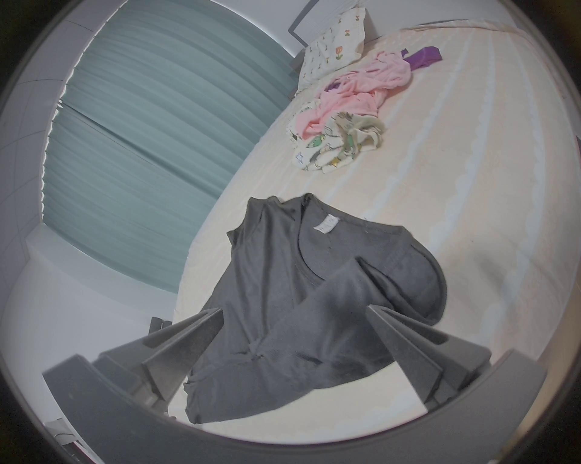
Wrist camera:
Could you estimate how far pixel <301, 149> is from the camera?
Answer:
Roughly 303mm
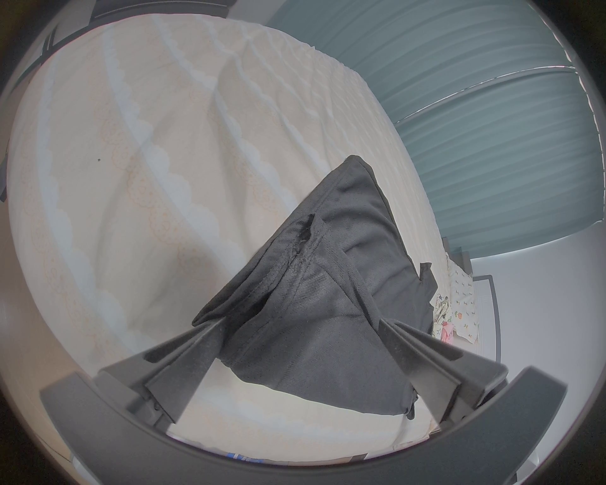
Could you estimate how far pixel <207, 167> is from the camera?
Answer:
Roughly 100mm
